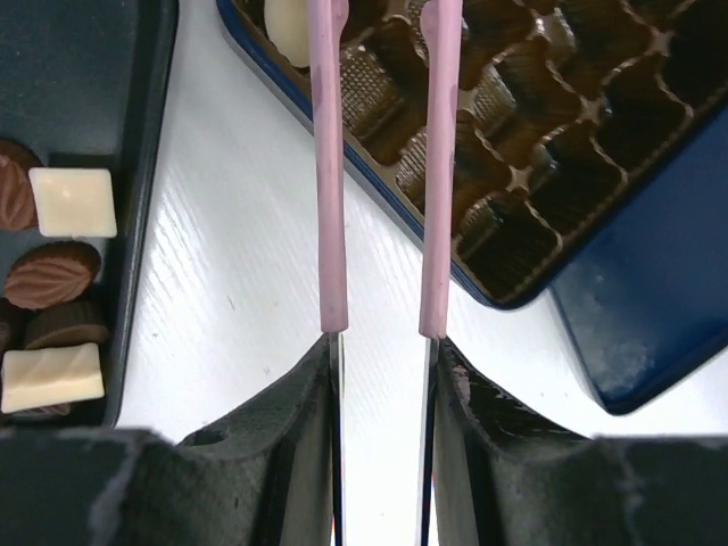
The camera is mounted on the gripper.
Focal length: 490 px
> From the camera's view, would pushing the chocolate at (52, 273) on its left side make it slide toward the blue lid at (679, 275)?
Yes
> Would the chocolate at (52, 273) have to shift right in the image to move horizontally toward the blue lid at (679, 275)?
Yes
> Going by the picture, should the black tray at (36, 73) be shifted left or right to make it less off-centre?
Right
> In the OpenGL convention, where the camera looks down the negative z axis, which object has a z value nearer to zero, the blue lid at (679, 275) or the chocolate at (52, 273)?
The chocolate
